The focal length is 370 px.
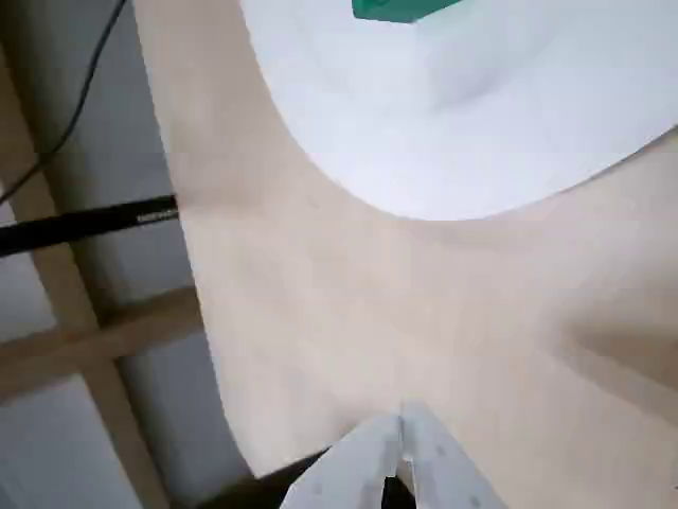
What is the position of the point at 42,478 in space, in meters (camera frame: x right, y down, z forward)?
(-0.488, 0.366, 0.669)

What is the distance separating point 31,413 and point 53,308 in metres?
0.18

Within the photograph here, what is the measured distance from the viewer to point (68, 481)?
695 mm

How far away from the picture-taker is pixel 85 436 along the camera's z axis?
27.00 inches

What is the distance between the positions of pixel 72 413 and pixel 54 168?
0.42m

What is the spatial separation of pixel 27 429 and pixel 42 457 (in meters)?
0.07

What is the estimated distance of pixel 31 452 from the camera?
644mm

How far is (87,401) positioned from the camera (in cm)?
66.8

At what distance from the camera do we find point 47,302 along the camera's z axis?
617mm

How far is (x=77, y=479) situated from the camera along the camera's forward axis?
70.4 centimetres

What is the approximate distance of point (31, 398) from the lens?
24.37 inches

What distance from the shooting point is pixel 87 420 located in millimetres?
679

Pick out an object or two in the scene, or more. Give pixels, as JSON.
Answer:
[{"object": "plate", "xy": [477, 128]}]

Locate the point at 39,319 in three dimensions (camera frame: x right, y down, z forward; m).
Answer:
(-0.452, 0.069, 0.619)
